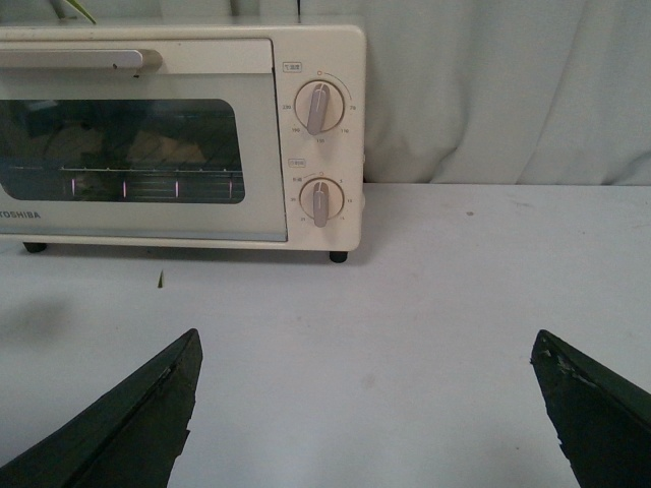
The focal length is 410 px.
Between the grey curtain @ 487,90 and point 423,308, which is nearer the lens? point 423,308
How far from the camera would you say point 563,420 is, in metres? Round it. 0.09 m
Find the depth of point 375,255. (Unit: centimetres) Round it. 40 cm
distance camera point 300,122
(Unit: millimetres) 297 mm
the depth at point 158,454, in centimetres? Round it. 8 cm
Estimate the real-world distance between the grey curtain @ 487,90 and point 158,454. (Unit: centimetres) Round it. 49 cm
